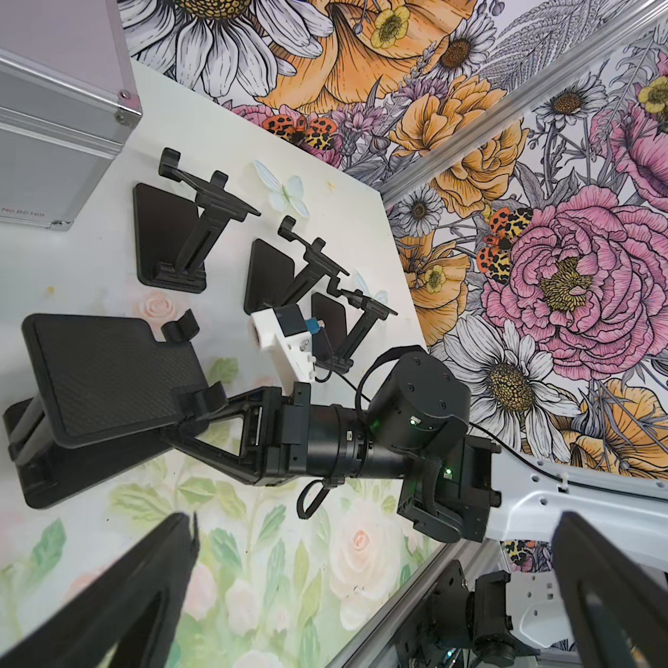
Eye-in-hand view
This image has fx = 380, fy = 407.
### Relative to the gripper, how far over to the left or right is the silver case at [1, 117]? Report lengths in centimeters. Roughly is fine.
Left by 23 centimetres.

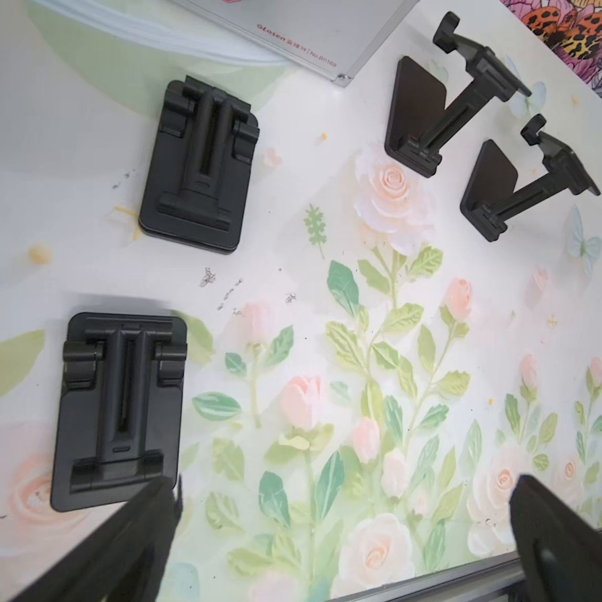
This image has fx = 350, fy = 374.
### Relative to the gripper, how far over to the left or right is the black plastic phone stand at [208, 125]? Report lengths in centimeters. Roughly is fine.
Left by 10 centimetres.

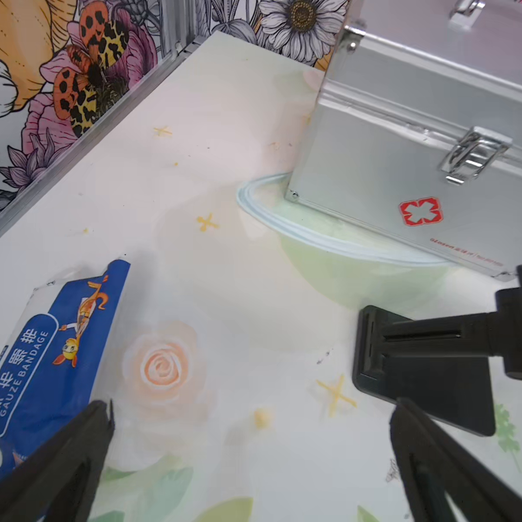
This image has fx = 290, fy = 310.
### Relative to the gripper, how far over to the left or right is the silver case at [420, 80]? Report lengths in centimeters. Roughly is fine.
Right by 11 centimetres.

